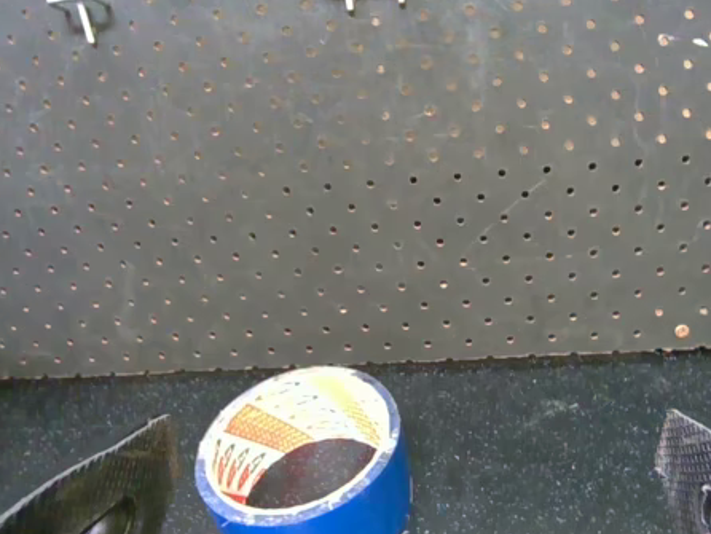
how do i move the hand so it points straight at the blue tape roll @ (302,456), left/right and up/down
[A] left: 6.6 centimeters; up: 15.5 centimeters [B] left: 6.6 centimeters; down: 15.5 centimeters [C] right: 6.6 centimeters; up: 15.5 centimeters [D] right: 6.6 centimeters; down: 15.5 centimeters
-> B
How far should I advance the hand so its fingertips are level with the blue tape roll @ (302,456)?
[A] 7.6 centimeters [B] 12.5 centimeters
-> B
